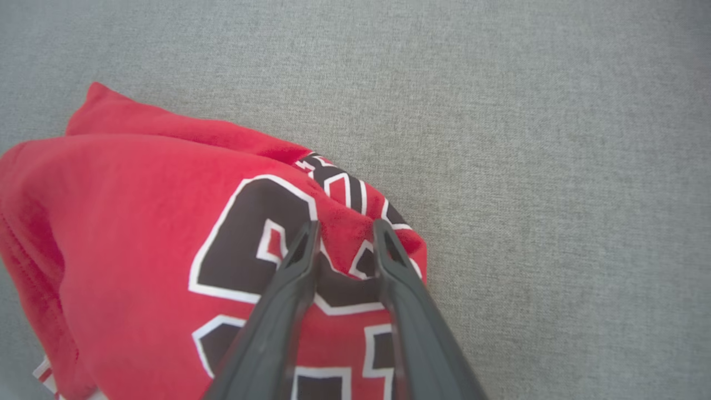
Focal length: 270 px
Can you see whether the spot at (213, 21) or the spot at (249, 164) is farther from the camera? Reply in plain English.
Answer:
The spot at (213, 21) lies farther out.
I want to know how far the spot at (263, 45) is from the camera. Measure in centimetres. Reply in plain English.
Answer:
Estimated at 16.8 cm.
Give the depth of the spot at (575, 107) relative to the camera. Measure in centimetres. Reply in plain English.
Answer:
It's 13.7 cm away.
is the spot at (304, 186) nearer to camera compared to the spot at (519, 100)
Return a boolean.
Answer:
true
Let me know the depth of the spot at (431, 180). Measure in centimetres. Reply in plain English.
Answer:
Its depth is about 13.7 cm.
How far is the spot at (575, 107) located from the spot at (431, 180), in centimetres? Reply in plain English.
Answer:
Just about 8.4 cm.
